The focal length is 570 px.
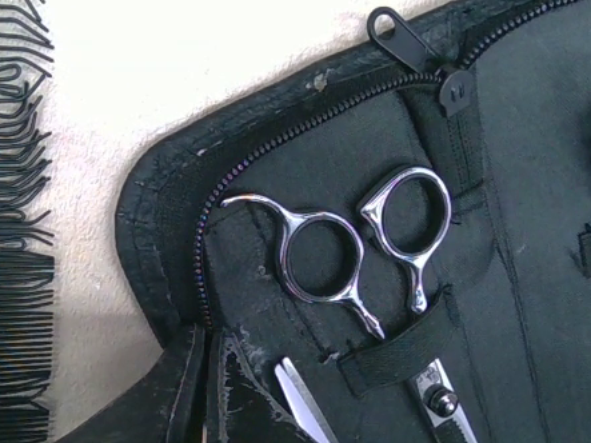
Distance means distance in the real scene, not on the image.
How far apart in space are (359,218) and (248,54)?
51mm

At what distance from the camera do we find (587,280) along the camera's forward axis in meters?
0.191

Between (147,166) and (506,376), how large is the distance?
0.134m

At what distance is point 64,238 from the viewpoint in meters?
0.129

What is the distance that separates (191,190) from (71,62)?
0.128ft

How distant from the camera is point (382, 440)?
17.7 centimetres

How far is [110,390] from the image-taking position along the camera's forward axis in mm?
141

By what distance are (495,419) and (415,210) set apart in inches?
3.23

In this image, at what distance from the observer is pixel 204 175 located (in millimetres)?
137

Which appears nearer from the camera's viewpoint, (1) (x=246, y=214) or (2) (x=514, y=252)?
(1) (x=246, y=214)

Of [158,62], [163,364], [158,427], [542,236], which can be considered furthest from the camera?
[542,236]

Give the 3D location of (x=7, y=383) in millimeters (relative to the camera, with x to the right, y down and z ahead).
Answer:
(-68, 38, 128)

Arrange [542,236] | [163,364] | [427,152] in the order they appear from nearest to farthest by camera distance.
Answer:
[163,364] < [427,152] < [542,236]

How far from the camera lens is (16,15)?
0.116 metres

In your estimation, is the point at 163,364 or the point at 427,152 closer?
the point at 163,364

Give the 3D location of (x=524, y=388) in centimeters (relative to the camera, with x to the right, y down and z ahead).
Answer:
(7.5, 5.6, 19.5)

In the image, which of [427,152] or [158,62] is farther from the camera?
[427,152]

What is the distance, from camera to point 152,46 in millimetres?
131

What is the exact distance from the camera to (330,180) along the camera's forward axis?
0.494 ft

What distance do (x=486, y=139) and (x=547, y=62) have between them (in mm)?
26

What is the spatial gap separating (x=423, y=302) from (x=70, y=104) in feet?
0.361

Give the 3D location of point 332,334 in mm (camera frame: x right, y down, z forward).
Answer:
(10, 32, 162)

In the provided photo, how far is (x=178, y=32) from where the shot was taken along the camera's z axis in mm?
133
